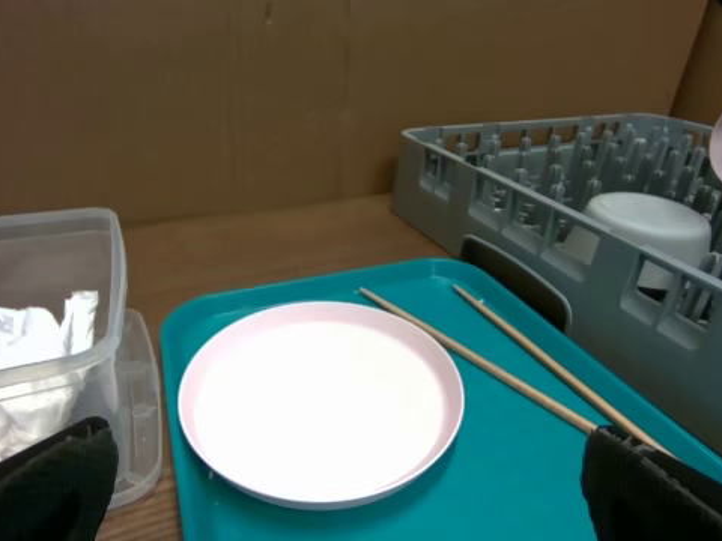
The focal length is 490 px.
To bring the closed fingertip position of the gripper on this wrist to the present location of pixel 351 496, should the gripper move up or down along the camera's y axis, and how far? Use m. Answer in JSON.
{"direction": "down", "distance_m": 0.084}

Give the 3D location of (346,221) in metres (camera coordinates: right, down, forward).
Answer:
(-0.018, -0.061, 0.613)

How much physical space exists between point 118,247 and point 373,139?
42.5 cm

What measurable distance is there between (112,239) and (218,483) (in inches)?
6.65

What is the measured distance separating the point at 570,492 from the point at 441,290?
0.224m

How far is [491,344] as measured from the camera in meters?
0.404

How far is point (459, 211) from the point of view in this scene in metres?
0.530

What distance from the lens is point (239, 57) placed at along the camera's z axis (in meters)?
0.540

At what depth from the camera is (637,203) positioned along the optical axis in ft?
1.455

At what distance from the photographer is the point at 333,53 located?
0.583m

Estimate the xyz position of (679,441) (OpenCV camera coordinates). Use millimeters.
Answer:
(203, 109, 312)

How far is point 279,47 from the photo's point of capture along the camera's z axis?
55.3 cm

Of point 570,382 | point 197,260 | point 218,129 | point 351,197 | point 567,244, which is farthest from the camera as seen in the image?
point 351,197

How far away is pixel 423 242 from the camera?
57.2 centimetres

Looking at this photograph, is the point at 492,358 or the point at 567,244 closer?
the point at 492,358

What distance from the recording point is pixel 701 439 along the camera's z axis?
1.086 feet

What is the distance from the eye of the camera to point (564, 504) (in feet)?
0.909

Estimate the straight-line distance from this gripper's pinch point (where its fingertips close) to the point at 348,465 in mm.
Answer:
211

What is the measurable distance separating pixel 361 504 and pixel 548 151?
589mm

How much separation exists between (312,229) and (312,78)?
181mm

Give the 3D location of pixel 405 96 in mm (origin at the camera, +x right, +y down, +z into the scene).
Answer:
(59, -232, 654)

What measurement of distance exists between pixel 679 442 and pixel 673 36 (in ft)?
2.577

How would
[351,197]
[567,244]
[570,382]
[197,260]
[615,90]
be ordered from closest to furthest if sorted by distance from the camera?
1. [570,382]
2. [567,244]
3. [197,260]
4. [351,197]
5. [615,90]

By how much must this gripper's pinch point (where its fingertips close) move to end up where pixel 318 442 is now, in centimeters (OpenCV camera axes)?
(-2.4, 7.3, 20.8)

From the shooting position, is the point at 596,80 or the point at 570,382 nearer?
the point at 570,382

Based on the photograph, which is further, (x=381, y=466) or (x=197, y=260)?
(x=197, y=260)

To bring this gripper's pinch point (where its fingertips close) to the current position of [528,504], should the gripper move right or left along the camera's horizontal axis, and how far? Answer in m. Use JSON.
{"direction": "right", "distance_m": 0.097}
